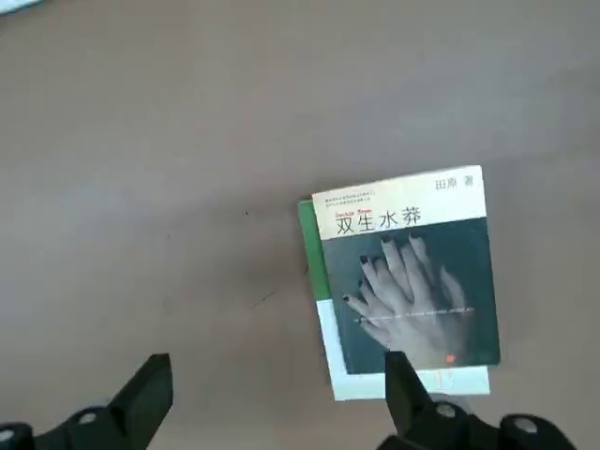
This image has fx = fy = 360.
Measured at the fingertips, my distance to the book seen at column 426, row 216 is 10.0 inches.
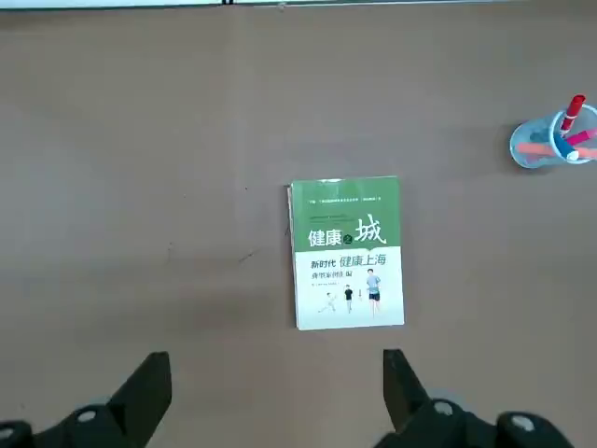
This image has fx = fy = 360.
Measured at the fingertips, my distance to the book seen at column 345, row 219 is 17.0 inches.
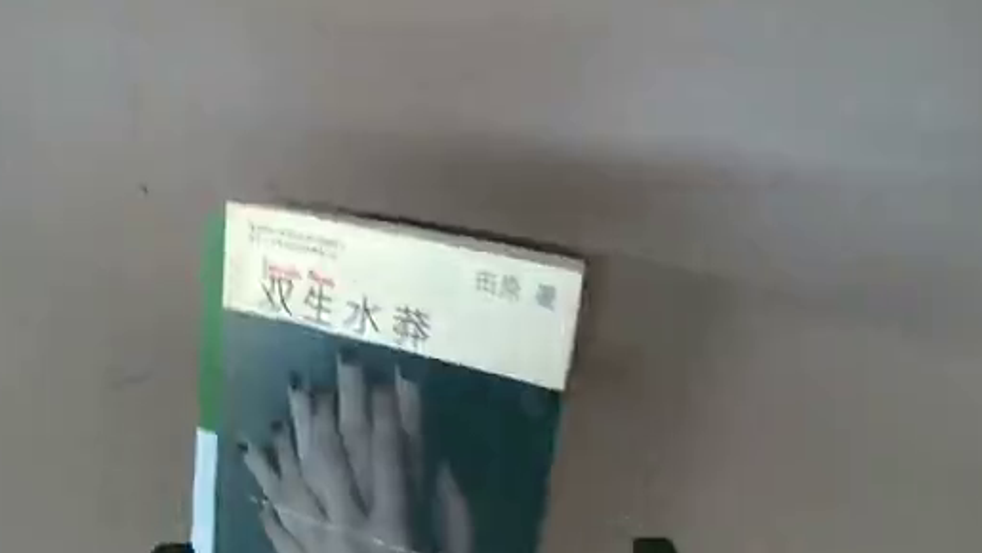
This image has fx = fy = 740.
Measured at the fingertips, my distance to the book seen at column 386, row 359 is 6.7 inches.
